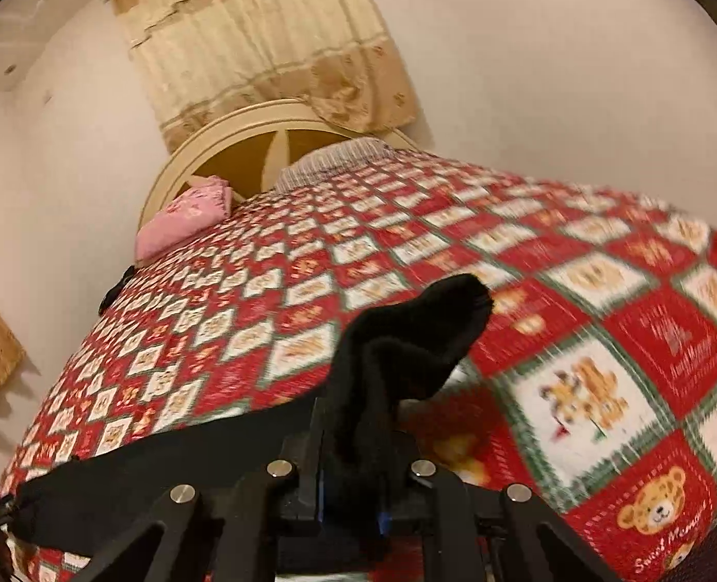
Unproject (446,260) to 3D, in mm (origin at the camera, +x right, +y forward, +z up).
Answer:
(119, 419, 43)

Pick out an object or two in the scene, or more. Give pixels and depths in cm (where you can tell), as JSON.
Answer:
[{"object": "quilt", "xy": [601, 329], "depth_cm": 17.5}, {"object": "pants", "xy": [405, 345]}]

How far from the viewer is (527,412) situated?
0.505ft

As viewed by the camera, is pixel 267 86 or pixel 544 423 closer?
pixel 544 423

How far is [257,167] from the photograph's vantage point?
1677 millimetres

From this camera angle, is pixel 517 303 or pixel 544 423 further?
pixel 517 303

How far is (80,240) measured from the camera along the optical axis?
164.0 cm

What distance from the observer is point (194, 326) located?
55.4cm

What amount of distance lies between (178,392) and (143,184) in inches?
73.78

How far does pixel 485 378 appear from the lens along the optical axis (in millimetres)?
188

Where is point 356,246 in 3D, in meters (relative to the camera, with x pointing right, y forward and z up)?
(-0.003, 0.599, 0.084)

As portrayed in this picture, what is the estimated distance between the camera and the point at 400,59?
1477 mm

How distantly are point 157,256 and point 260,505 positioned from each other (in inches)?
67.21

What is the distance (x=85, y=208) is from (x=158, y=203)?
65.9 cm

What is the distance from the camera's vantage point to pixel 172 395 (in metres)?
0.377

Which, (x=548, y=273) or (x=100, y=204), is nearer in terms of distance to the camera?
(x=548, y=273)

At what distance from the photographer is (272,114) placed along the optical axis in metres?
1.552
